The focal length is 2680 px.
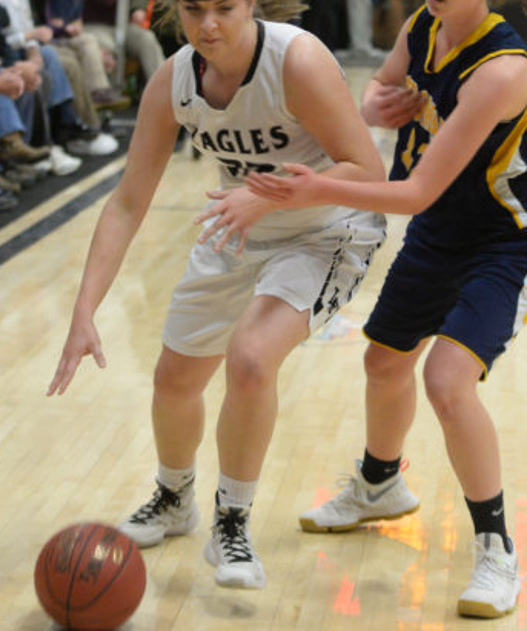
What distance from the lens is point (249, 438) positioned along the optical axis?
21.6ft

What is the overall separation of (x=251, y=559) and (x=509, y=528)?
1.02 m

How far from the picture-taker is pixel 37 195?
16.3 m

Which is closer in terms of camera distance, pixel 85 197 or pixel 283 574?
pixel 283 574

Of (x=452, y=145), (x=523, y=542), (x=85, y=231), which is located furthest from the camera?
(x=85, y=231)

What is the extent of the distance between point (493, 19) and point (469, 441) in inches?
40.5

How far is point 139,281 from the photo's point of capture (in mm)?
12665

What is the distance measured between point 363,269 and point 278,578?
32.6 inches

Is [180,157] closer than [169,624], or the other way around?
[169,624]

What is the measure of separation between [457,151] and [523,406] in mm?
3539

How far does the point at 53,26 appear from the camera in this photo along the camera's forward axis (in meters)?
19.5

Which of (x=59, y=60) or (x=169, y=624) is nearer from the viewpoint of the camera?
(x=169, y=624)

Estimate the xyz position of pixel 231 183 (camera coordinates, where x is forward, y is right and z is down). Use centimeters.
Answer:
(688, -8, -34)

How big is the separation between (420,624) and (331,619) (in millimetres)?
217

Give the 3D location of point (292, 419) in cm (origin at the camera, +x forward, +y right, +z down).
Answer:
(926, 10, 36)

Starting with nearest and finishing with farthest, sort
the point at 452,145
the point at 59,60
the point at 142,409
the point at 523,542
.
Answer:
1. the point at 452,145
2. the point at 523,542
3. the point at 142,409
4. the point at 59,60

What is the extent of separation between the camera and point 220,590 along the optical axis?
6755 mm

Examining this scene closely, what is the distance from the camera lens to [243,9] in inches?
248

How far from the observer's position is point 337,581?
694cm

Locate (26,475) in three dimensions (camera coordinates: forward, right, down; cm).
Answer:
(814, -72, 48)

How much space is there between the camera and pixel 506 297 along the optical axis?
6462mm

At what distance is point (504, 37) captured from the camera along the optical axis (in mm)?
6402

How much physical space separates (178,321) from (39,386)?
299 cm
